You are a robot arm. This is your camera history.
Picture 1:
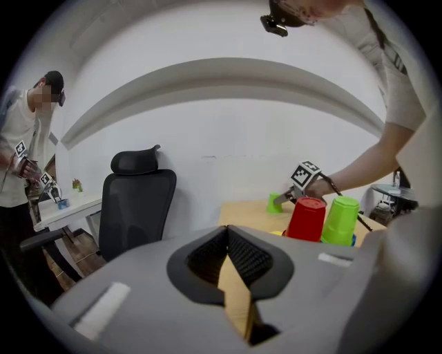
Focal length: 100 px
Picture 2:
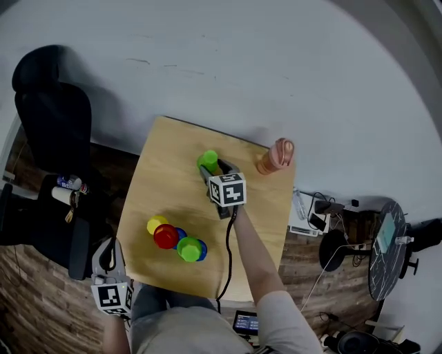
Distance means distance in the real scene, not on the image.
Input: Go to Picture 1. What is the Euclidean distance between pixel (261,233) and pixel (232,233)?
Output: I get 1.1 in.
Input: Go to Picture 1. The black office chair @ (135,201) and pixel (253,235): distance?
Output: Roughly 22.0 in.
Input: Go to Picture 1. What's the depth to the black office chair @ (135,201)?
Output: Around 16.1 in.
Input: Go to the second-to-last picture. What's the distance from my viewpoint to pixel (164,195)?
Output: Maybe 16.6 in.
